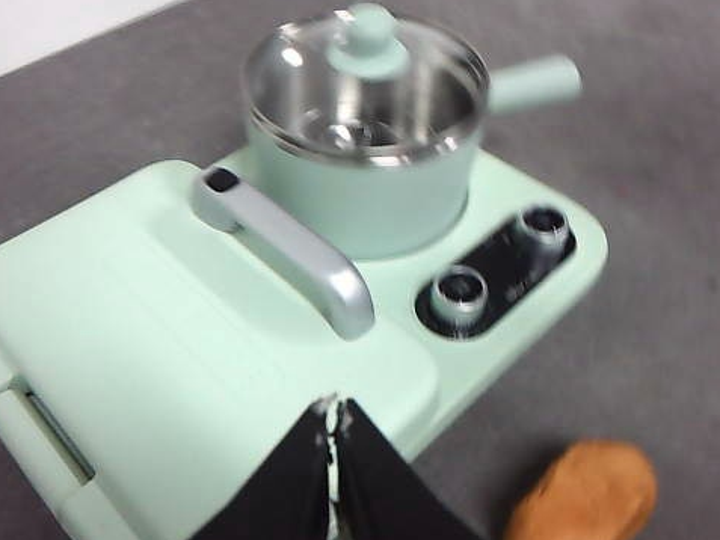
### What distance is the surface at (201, 267) from the camera at? Reply in plain English.
Approximately 40.6 centimetres.

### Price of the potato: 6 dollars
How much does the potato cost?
6 dollars

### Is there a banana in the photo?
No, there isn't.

### Tell me the distance from the camera to the surface at (139, 481). Reply in plain English.
32.0 centimetres from the camera.

### For this photo, is the surface at (311, 420) or the spot seen at (364, 175) closer to the camera? Reply in plain English.
The closer one is the surface at (311, 420).

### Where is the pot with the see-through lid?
It is on the mint green appliance, next to the two knobs.

### Determine whether the potato seen at (581, 512) is positioned farther from the camera than the surface at (675, 306).
No

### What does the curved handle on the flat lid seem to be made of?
It seems to be made of silver-coloured metal or plastic.

